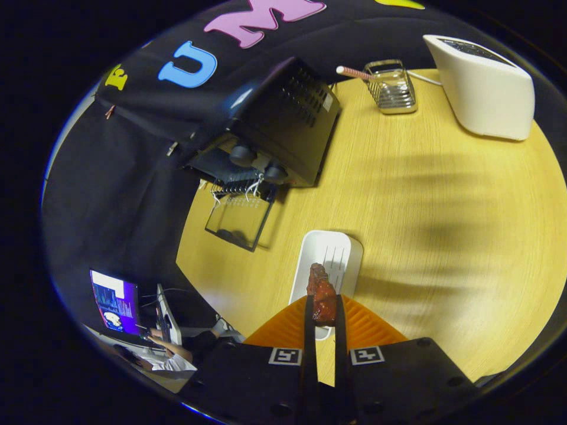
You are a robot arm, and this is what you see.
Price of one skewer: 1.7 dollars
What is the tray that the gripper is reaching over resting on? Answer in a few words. On the wooden table
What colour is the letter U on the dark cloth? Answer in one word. Blue
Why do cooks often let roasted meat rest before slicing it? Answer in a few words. To keep it juicy
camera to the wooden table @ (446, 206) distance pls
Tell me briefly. Its depth is about 7.0 in.
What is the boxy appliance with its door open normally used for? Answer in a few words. Toasting or heating food
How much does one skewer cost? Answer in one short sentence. One skewer costs 1.7 dollars.
